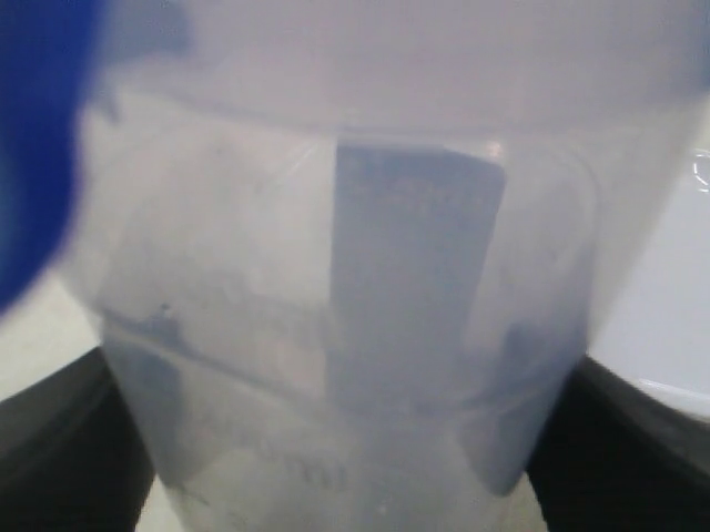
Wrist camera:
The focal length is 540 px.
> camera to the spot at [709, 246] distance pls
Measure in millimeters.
256 mm
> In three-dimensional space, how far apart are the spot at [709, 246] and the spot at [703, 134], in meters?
0.118 m
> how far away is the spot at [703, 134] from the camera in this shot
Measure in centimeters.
33.8 cm
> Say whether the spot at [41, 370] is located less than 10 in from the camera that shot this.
yep
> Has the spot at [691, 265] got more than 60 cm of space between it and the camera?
nope
